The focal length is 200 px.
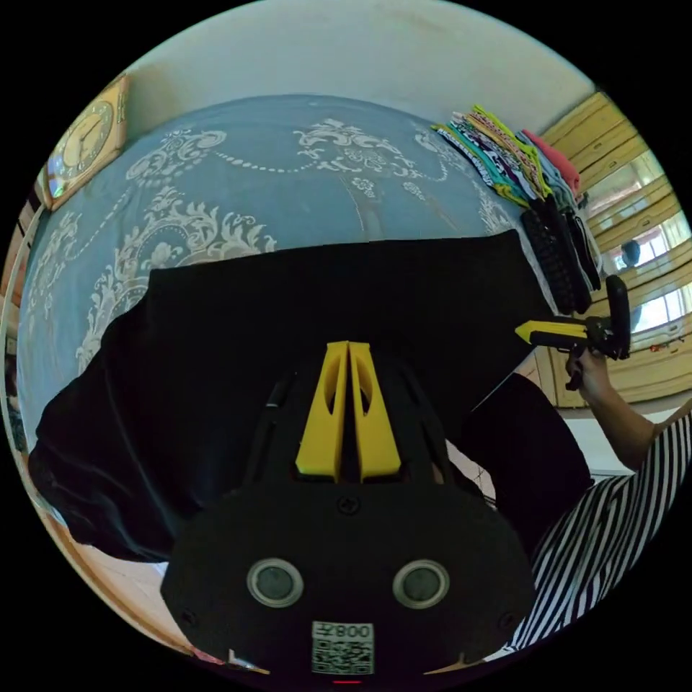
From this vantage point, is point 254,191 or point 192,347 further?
point 254,191

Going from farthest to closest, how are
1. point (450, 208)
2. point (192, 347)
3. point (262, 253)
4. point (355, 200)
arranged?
1. point (450, 208)
2. point (355, 200)
3. point (262, 253)
4. point (192, 347)

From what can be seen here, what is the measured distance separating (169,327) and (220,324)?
0.07 meters

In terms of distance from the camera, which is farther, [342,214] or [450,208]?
[450,208]

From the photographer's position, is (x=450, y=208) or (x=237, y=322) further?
(x=450, y=208)

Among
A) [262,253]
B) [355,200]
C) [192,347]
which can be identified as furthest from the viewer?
[355,200]

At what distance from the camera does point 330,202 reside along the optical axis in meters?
0.31

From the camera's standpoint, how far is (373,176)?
0.35 metres

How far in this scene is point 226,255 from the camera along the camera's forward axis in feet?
0.81

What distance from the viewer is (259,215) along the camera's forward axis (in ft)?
0.88

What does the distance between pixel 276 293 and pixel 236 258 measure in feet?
0.27

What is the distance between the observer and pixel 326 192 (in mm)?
310

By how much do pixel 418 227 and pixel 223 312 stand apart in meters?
0.39

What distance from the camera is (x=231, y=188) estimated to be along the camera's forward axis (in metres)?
0.26

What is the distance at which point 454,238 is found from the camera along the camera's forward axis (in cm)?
36.1

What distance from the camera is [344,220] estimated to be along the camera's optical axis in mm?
310

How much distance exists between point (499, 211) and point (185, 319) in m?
0.98

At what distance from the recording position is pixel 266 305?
0.22m

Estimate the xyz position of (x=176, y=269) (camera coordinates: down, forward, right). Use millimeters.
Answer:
(-116, 207, -240)

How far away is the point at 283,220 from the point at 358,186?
0.19 meters

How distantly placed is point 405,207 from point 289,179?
24.5 centimetres

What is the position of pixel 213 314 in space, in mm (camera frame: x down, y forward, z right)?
(-46, 208, -161)

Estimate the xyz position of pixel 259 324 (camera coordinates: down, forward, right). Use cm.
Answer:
(-3.2, 21.8, -10.2)
